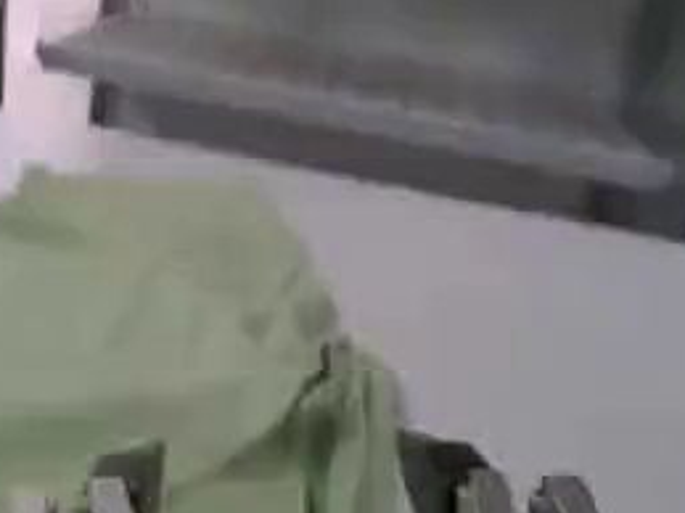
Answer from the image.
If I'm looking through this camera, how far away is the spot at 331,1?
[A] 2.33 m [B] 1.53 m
B
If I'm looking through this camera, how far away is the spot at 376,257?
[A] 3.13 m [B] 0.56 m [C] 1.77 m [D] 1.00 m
B
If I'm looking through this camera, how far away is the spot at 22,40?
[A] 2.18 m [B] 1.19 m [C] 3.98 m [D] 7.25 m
B
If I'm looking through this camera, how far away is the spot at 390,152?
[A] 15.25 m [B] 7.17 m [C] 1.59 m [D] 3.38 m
C
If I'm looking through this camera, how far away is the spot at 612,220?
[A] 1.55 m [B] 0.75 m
A
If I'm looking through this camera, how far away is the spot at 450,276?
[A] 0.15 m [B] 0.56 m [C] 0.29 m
B
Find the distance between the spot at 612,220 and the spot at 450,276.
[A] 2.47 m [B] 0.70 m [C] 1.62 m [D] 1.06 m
D
